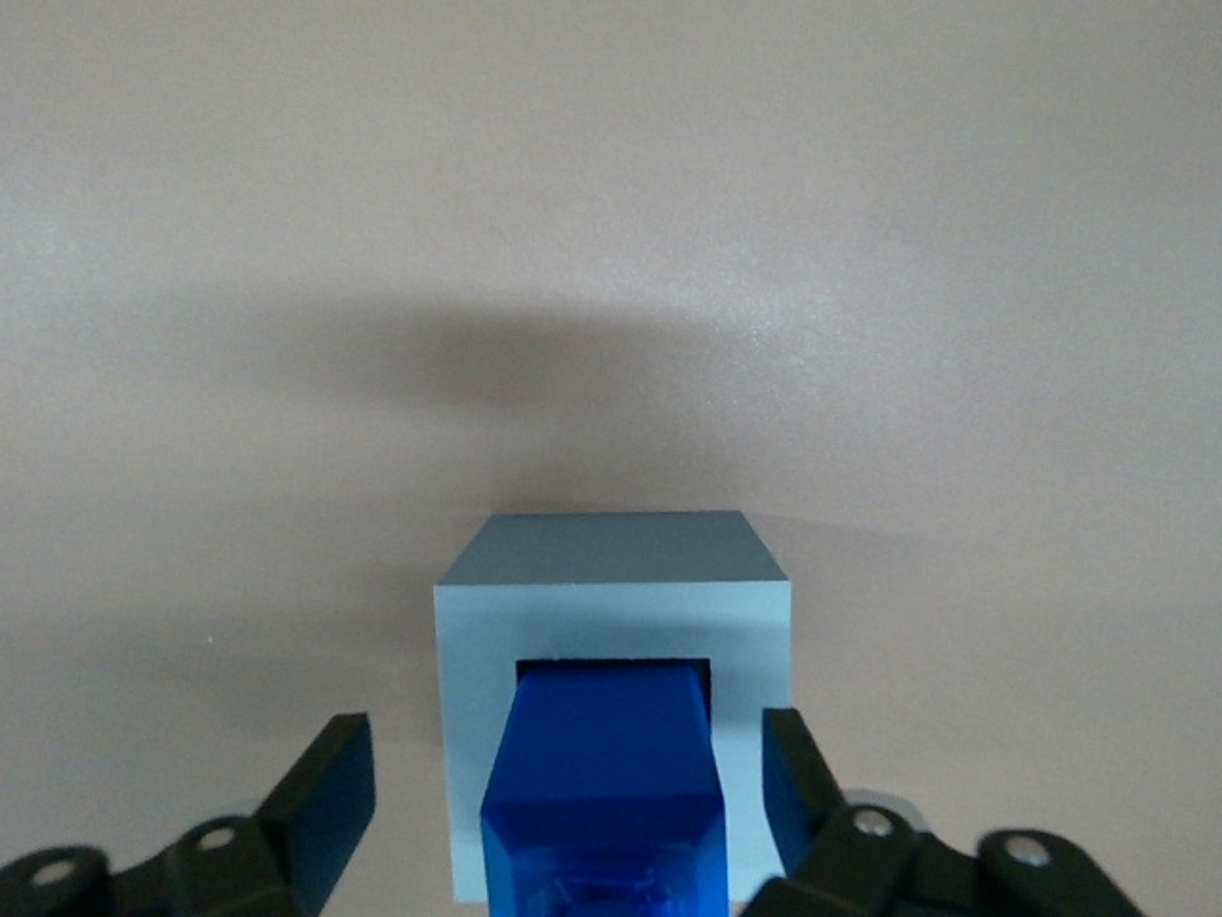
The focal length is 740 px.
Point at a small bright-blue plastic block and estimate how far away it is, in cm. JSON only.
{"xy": [608, 793], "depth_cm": 13.2}
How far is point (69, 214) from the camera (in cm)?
24.7
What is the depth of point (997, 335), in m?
0.251
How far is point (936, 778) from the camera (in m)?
0.274
